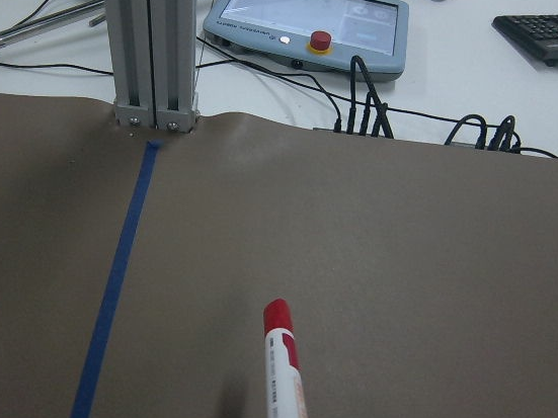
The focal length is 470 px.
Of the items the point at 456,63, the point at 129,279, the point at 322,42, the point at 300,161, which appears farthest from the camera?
the point at 456,63

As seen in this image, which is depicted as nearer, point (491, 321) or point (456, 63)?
point (491, 321)

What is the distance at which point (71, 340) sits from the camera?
28.8cm

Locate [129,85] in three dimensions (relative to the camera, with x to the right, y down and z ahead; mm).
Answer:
(-122, -100, 376)

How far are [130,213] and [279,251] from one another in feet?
0.384

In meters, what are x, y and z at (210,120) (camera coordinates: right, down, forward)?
(-0.063, -0.080, 0.426)

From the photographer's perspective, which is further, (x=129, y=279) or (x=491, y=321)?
(x=491, y=321)

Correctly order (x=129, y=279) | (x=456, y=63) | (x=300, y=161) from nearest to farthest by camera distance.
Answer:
(x=129, y=279) < (x=300, y=161) < (x=456, y=63)

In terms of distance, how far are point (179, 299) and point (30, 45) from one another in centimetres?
51.3

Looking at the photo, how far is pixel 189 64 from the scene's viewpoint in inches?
14.24

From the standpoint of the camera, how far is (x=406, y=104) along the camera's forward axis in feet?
2.209

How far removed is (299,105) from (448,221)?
0.999ft

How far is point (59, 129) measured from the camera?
398 millimetres

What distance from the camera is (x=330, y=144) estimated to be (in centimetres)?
43.7

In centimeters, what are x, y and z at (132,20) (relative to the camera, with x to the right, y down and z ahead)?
(-10.5, -13.5, 33.2)

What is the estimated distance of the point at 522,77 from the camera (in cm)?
76.5

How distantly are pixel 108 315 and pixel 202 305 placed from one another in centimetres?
6.0

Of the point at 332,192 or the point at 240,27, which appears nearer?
the point at 332,192

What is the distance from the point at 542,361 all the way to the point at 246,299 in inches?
8.17

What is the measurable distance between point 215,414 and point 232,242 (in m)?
0.123

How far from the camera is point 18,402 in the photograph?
26.2 cm

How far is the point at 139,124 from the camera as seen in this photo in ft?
1.323

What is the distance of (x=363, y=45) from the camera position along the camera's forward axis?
27.44 inches
